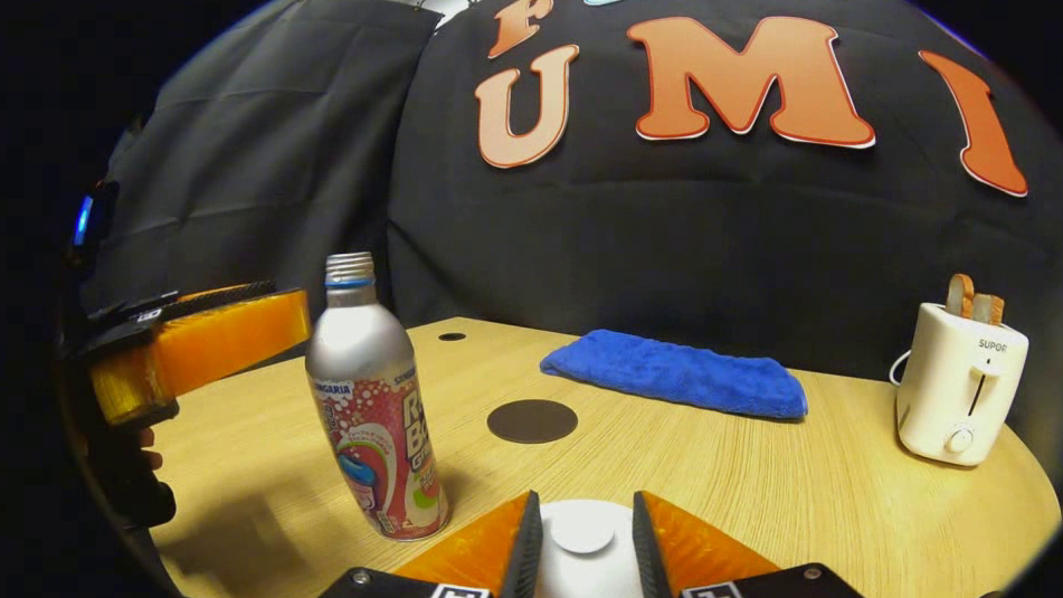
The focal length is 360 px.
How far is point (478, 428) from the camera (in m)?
0.332
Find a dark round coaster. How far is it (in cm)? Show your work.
Position in the image: (532, 420)
Opposite edges: (486, 421), (577, 421)
Size in pixels = 577 − 486 = 91 px
Actual size ≈ 9.2 cm
Depth = focal length × actual size ÷ size in pixels = 360 × 9.2 ÷ 91 = 36.4 cm
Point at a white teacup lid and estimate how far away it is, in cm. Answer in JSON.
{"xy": [589, 590], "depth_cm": 10.2}
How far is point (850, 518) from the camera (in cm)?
17.8
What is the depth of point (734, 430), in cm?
32.7
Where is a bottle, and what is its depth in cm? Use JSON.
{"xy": [371, 411], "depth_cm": 15.3}
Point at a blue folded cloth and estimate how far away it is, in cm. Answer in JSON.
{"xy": [680, 375], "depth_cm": 43.4}
